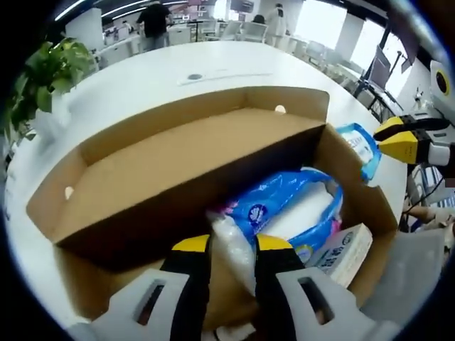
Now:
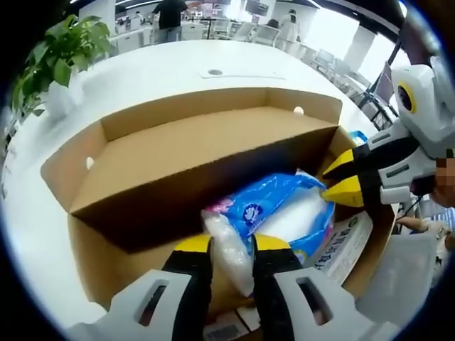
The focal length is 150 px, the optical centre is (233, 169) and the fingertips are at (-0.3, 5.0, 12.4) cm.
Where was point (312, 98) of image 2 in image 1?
[293, 94]
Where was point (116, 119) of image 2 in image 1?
[94, 143]
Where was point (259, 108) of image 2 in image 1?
[238, 111]
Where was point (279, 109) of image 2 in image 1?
[261, 109]
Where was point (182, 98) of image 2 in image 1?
[158, 111]
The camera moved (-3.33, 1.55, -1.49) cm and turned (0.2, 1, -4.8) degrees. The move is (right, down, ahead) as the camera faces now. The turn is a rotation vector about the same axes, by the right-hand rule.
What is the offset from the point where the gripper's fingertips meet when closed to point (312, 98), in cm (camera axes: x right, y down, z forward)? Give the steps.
Same point in image 1: (293, 94)
Lens distortion: too large to triangulate
Estimated depth: about 18.9 cm
Right of the camera: about 12.2 cm
Down from the camera: about -10.9 cm
From the fingertips = (right, down, depth) - fingertips = (12.2, -10.9, 18.9) - (-0.3, 5.0, 12.4) = (12.5, -15.9, 6.5) cm
Would closing now pinch that exact spot? no
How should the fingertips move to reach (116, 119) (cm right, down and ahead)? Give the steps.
Same point in image 1: (94, 143)
Lens distortion: too large to triangulate
Estimated depth: about 15.8 cm
Right of the camera: about -16.6 cm
Down from the camera: about -7.1 cm
From the fingertips = (right, down, depth) - fingertips = (-16.6, -7.1, 15.8) - (-0.3, 5.0, 12.4) = (-16.3, -12.1, 3.4) cm
Would closing now pinch that exact spot? no
